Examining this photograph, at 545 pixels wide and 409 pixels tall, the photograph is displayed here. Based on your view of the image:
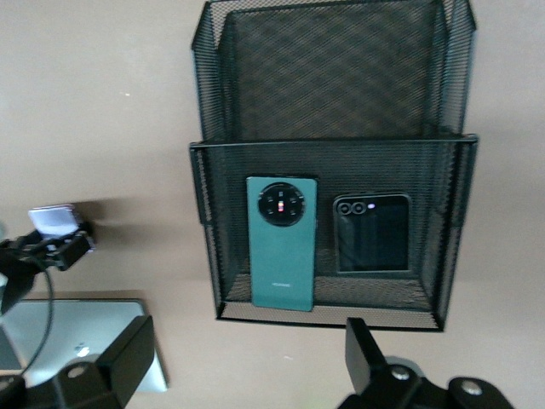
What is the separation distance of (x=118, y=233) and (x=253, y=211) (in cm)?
30.7

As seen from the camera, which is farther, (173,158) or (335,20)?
(173,158)

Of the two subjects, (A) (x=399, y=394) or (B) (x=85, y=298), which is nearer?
(A) (x=399, y=394)

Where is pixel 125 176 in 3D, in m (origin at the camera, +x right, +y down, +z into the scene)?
(-0.225, -0.044, 0.495)

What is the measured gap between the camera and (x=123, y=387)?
0.120 metres

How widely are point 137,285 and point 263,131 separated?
347 millimetres

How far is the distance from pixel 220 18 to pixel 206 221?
0.218 metres

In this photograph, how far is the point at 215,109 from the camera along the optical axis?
1.151ft

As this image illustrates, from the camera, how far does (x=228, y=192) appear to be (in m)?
0.389

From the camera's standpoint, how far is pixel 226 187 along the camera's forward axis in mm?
380

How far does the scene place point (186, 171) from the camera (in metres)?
0.478

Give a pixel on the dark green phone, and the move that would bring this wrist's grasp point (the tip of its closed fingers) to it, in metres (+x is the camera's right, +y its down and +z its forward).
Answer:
(283, 243), offset (0.020, -0.021, 0.179)

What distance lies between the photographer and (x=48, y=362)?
66.0cm

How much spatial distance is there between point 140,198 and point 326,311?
325 mm

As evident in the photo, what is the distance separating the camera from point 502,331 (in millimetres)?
499

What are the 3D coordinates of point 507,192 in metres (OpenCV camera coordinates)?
(0.304, -0.017, 0.426)

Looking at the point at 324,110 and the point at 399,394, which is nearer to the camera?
the point at 399,394

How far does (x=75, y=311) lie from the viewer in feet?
1.965
